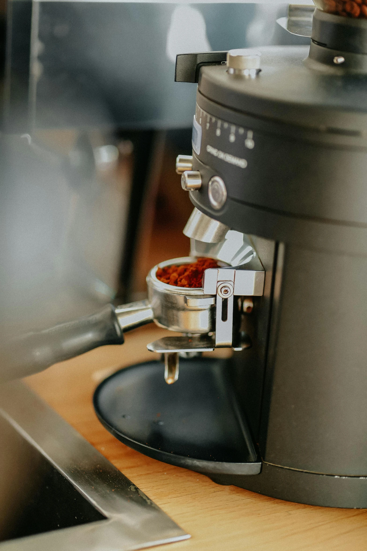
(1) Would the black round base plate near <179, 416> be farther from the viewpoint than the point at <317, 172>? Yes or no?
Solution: yes
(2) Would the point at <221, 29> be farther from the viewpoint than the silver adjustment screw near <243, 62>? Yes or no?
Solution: yes
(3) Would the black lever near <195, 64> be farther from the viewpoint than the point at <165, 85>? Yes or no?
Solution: no
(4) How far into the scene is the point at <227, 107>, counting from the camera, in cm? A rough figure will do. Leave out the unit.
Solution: 70
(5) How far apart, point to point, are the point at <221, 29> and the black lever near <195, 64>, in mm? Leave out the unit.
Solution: 258
